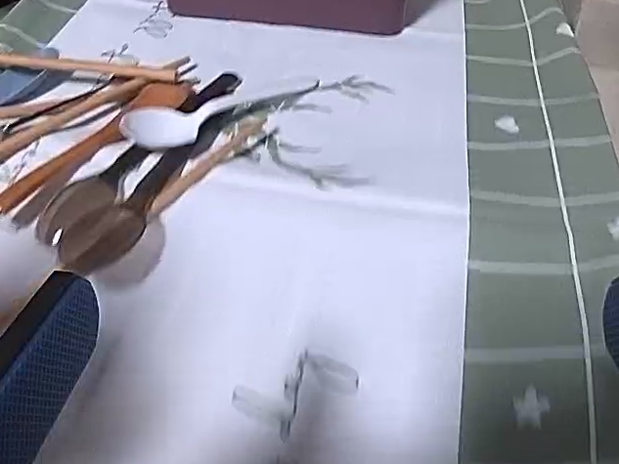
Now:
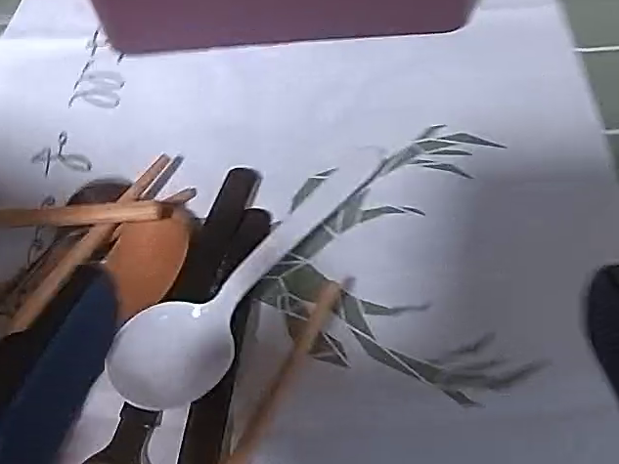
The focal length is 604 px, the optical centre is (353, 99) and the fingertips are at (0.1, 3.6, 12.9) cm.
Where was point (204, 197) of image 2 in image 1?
[204, 83]
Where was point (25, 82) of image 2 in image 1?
[107, 17]
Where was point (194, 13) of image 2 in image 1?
out of view
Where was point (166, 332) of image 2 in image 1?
[159, 119]
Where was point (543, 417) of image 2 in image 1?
[370, 207]
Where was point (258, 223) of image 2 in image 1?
[231, 91]
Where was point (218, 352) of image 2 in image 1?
[187, 134]
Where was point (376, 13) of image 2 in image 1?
[339, 17]
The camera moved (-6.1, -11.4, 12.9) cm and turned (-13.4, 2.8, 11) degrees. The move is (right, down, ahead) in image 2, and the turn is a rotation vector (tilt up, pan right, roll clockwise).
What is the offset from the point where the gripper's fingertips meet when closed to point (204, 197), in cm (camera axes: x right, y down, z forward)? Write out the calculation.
Match in image 1: (204, 83)
Lens distortion: small
Without the rotation = (204, 83) rotated by (13.4, -2.8, -11) degrees = (153, -29)
Shift in y = -29 - 197 = -226 px
Pixels from centre = -29 - 99 = -128 px
Depth = (focal length * move down - pixels from centre * move ahead) / shift = (604 * (-11.4) - (-128) * 12.9) / (-226) = (-6885.6 - (-1651.2)) / (-226) = -5234.4 / (-226) = 23.2 cm
Right of the camera ~ -5.9 cm
Down from the camera ~ 3.9 cm
Offset = (right, down, depth) - fingertips = (-5.9, 3.9, 23.2) - (0.1, 3.6, 12.9) = (-6.0, 0.3, 10.3) cm
Would the fingertips close on that exact spot? no
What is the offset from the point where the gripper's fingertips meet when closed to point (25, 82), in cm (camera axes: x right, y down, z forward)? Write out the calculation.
Match in image 1: (107, 17)
Lens distortion: large, but it has little effect on this depth
Without the rotation = (107, 17) rotated by (13.4, -2.8, -11) degrees = (32, -80)
Shift in y = -80 - 82 = -162 px
Pixels from centre = -80 - 99 = -179 px
Depth = (focal length * move down - pixels from centre * move ahead) / shift = (604 * (-11.4) - (-179) * 12.9) / (-162) = (-6885.6 - (-2309.1)) / (-162) = -4576.5 / (-162) = 28.2 cm
Right of the camera ~ -17.1 cm
Down from the camera ~ -0.9 cm
Offset = (right, down, depth) - fingertips = (-17.1, -0.9, 28.2) - (0.1, 3.6, 12.9) = (-17.2, -4.5, 15.3) cm
Would the fingertips close on that exact spot? no
